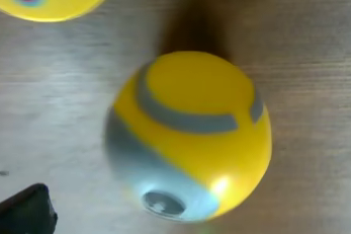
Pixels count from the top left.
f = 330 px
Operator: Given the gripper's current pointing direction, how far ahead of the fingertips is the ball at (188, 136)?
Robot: The ball at (188, 136): 0.3 in.
